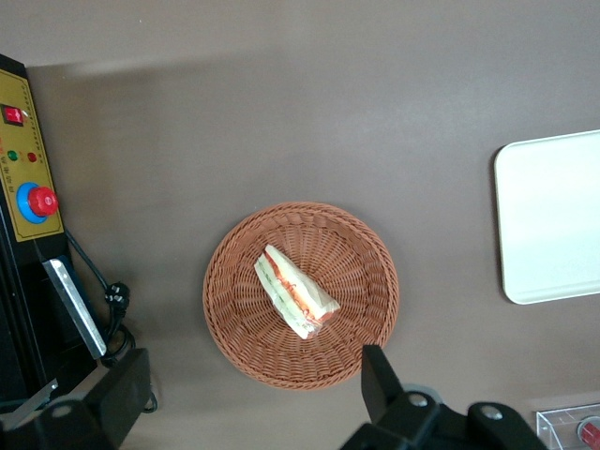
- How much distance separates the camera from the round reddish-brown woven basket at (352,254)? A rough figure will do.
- about 0.58 m
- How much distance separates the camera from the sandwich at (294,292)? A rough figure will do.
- about 0.50 m
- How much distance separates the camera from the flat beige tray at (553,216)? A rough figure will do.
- about 0.58 m
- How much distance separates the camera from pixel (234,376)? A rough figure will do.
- about 0.62 m
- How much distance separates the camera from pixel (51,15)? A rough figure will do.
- about 0.54 m
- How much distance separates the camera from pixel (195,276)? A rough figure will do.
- about 0.59 m
